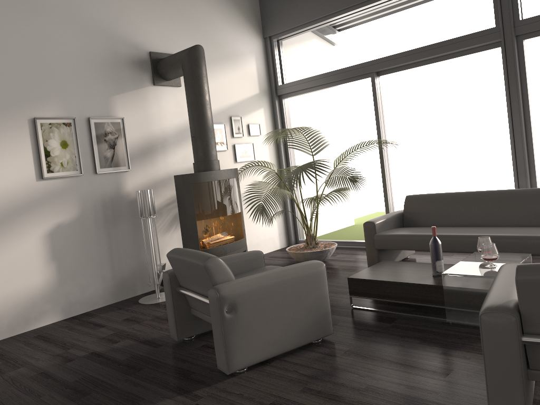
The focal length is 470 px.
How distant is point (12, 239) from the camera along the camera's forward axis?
416 cm

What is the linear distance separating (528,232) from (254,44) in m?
4.37

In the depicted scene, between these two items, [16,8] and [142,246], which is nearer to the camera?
[16,8]

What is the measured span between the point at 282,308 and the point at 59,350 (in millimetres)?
1878

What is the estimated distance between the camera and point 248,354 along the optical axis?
2.80 m

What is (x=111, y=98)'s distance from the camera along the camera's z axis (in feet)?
16.3

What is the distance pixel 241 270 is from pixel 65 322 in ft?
6.20

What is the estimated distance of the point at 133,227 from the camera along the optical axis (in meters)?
5.06

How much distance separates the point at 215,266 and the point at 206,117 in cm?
254

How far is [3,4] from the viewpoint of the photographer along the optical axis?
4.23 metres

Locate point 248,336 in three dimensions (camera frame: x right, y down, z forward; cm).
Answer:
(-13, 91, 280)

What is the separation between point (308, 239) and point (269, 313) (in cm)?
277

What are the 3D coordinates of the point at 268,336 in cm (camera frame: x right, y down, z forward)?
(-1, 94, 288)

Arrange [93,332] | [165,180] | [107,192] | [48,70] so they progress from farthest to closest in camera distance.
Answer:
[165,180] → [107,192] → [48,70] → [93,332]

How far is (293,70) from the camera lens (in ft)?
23.9

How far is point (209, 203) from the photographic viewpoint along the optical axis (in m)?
4.95

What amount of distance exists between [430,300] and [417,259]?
1914 mm

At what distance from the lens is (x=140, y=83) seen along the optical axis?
5231mm

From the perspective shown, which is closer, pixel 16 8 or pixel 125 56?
pixel 16 8

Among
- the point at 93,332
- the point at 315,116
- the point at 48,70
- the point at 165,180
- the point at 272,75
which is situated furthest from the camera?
the point at 315,116

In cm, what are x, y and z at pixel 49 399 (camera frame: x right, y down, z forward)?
(-131, 128, 277)

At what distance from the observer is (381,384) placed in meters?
2.47

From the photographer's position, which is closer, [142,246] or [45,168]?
[45,168]
